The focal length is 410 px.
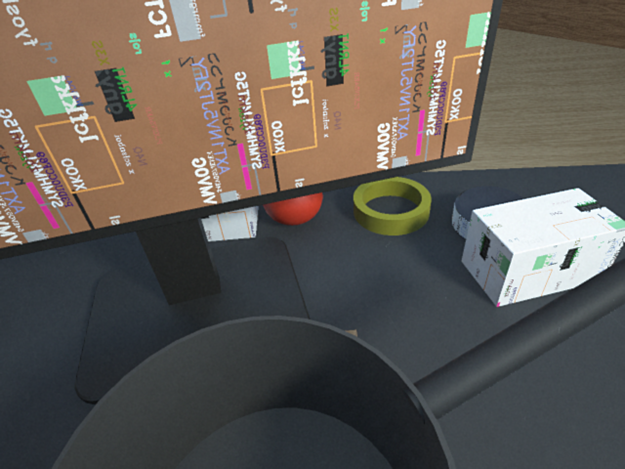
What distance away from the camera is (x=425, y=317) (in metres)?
0.40

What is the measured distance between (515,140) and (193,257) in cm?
201.6

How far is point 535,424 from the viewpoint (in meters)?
0.31

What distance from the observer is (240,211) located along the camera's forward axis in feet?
1.61

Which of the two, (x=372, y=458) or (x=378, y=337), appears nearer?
(x=372, y=458)

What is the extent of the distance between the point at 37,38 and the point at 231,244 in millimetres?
287

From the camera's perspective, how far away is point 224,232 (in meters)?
0.51

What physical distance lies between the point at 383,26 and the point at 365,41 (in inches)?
0.63

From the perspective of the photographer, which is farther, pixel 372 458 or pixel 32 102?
pixel 372 458

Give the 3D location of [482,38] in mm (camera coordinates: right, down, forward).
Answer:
(136, -157, 324)

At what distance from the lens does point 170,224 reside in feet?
1.20

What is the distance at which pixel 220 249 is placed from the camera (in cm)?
48.9

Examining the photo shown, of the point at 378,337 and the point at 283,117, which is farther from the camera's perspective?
the point at 378,337

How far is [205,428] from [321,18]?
0.32 m

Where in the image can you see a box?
[541,245]

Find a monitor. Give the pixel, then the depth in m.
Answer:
(216,139), 0.319 m

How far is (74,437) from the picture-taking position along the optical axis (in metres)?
0.22

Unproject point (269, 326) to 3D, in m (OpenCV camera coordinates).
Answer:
(-0.029, 0.062, 0.272)

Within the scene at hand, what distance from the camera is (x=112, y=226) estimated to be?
34.2 cm
